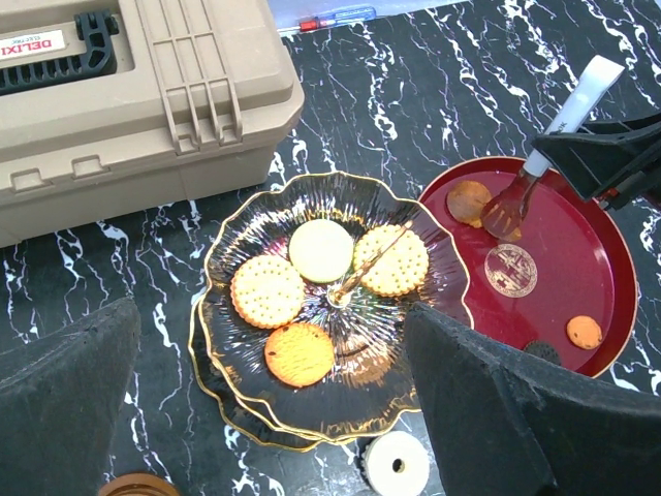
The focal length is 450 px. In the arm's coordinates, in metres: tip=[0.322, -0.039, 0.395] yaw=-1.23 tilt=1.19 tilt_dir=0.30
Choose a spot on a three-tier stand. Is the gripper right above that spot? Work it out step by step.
Three-tier stand: pixel (364, 372)
Where the gripper would land: (249, 346)
Error right in the image ≈ 0.072 m
Error up in the image ≈ -0.015 m
Image right, in the arm's axes = (cos(yaw), sin(yaw)) = (cos(-1.23), sin(-1.23)) = (0.334, -0.942)
Image up, in the arm's axes = (-sin(yaw), cos(yaw)) = (0.942, 0.334)
Move = error right · image right + error up · image up = 0.072 · (0.334, -0.942) + (-0.015) · (0.942, 0.334) = (0.010, -0.073) m
New position = tip + move = (0.322, -0.039) + (0.010, -0.073) = (0.332, -0.112) m
Length of the move = √(0.010² + (-0.073)²) = 0.074 m
Lined up (within 0.02 m)? 0.074 ≥ 0.02, so no
